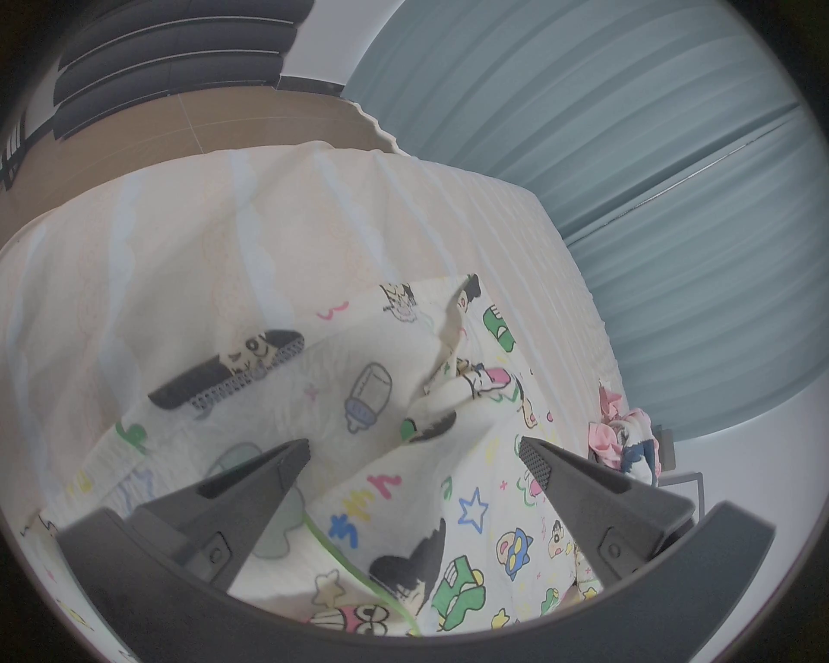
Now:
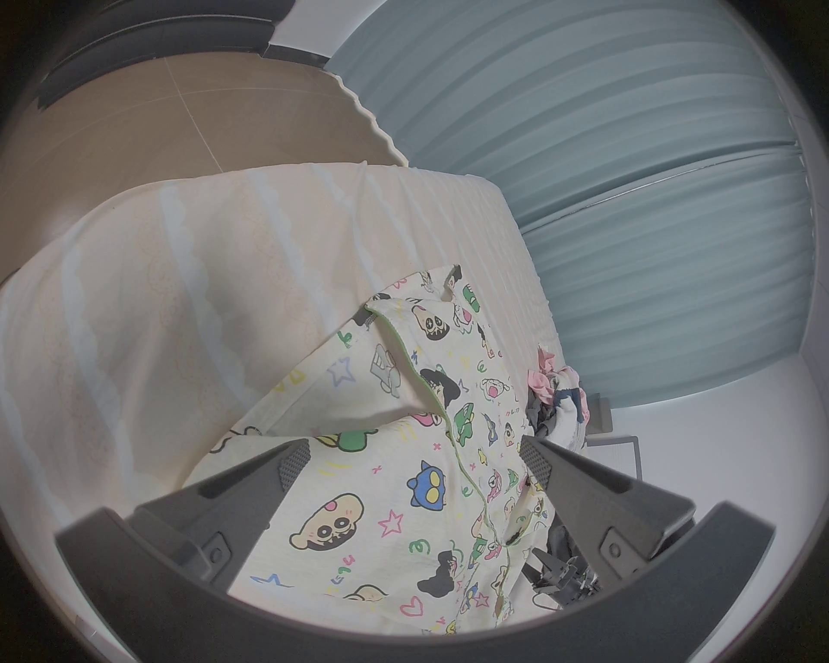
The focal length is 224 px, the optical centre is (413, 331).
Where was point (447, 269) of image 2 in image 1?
[454, 280]
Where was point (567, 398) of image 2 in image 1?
[639, 457]
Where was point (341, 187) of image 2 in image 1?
[254, 165]
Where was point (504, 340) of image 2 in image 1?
[555, 388]
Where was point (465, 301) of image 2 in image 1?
[488, 334]
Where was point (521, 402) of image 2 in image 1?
hidden
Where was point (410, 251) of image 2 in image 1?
[374, 251]
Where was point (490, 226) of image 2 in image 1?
[527, 231]
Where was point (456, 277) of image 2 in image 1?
[471, 294]
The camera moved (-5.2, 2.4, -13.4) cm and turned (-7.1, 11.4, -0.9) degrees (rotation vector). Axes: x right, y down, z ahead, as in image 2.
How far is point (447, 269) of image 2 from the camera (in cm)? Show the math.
Match in image 1: (454, 280)
Lens distortion: small
Corrected for the turn = (454, 280) rotated by (7.1, -11.4, 0.9) degrees = (411, 251)
Shift in x = 411 − 447 = -36 px
Pixels from centre = 411 − 413 = -2 px
Depth = (focal length × move right − pixels from centre × move ahead) ÷ shift = (224 × (-5.2) − (-2) × (-13.4)) ÷ (-36) = (-1164.8 − 26.8) ÷ (-36) = -1191.6 ÷ (-36) = 33.1 cm
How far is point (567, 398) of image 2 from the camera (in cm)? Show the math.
Match in image 1: (639, 457)
Lens distortion: too large to triangulate
Depth by eye ≈ 46.4 cm
